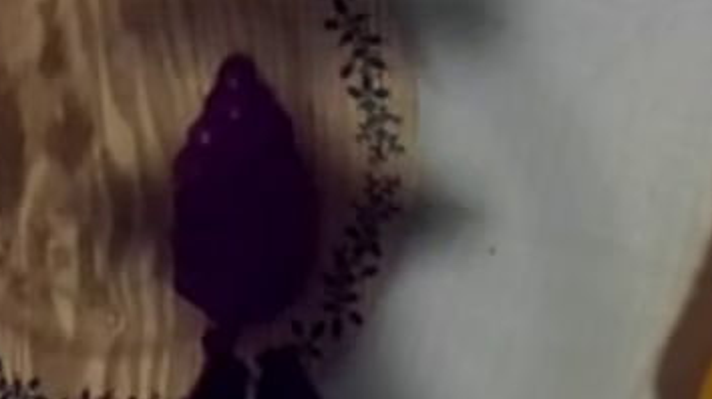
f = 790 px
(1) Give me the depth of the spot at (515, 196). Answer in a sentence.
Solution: The spot at (515, 196) sits about 36.3 centimeters away.
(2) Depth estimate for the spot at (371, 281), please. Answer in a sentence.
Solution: It's about 35.6 centimeters away.
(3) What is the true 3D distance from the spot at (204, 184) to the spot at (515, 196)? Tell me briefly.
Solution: About 14.4 centimeters, straight-line.
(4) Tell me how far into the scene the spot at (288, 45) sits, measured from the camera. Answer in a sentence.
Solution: The camera is 35.7 centimeters from the spot at (288, 45).
